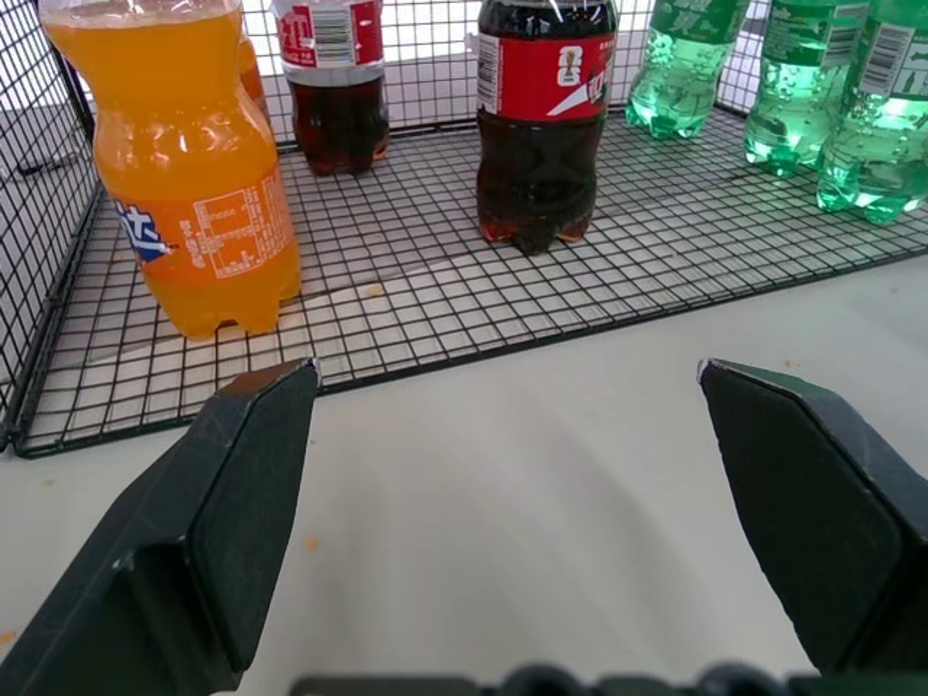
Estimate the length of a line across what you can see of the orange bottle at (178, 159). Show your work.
Real size ≈ 6.0 cm
Edges: (102, 180), (271, 134)
Apparent size = √((271 − 102)² + (180 − 134)²) = 175 px
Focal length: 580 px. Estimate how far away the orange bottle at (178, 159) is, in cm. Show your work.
Distance from the camera = focal length × real size / apparent size = 580 × 6.0 / 175 = 19.9 cm
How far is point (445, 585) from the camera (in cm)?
15.7
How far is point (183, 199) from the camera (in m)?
0.197
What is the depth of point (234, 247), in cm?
21.2
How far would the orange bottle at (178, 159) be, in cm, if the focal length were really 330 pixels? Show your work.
Distance from the camera = focal length × real size / apparent size = 330 × 6.0 / 175 = 11.3 cm
